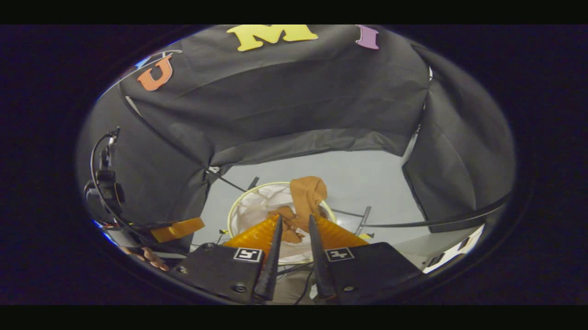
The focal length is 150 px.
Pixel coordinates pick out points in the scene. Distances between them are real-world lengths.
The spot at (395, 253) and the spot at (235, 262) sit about 9.6 cm from each other.
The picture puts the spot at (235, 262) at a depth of 6.9 cm.
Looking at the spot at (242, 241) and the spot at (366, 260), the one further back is the spot at (242, 241).
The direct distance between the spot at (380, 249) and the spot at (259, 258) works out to 7.6 cm.
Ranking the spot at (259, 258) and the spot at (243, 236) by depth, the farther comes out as the spot at (243, 236).
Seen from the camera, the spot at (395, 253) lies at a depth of 6.5 cm.
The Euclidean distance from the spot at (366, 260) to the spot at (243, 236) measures 9.4 cm.
